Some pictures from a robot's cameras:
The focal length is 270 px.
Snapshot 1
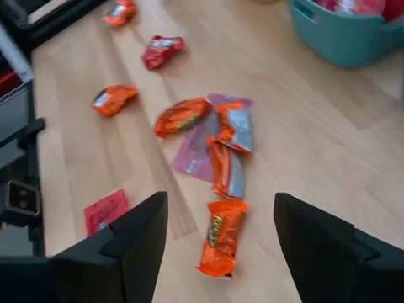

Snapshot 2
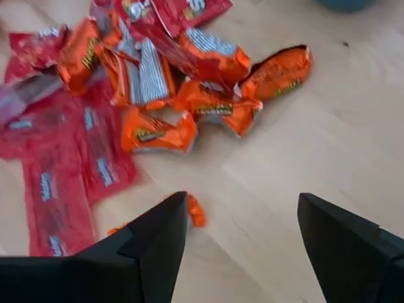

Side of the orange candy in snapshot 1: left.
